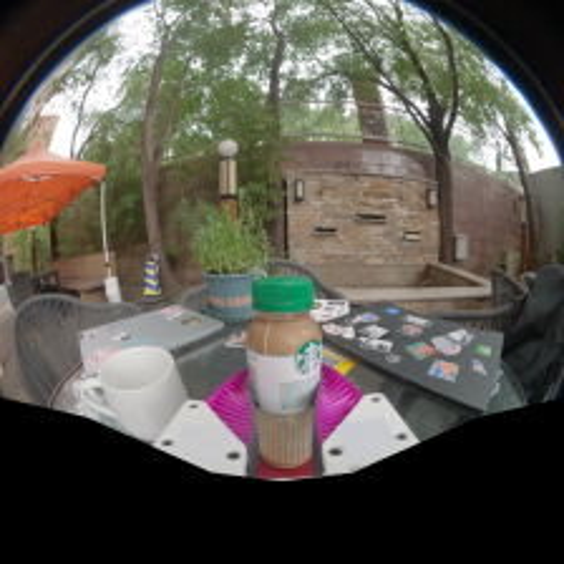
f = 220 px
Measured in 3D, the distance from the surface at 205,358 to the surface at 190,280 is 11.6 feet.
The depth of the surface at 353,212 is 10.2 feet.
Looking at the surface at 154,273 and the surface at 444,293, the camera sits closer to the surface at 444,293.
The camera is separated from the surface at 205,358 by 1.2 feet.
